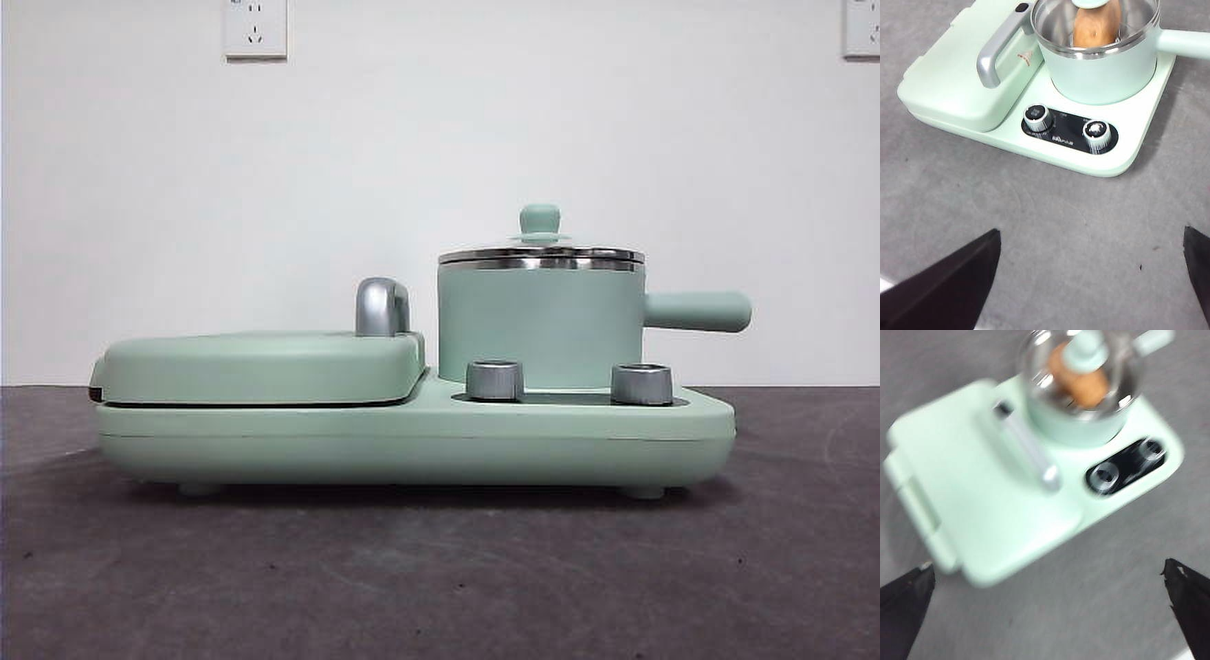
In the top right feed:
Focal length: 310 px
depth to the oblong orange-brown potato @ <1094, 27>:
0.380 m
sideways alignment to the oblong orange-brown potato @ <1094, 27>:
right by 0.003 m
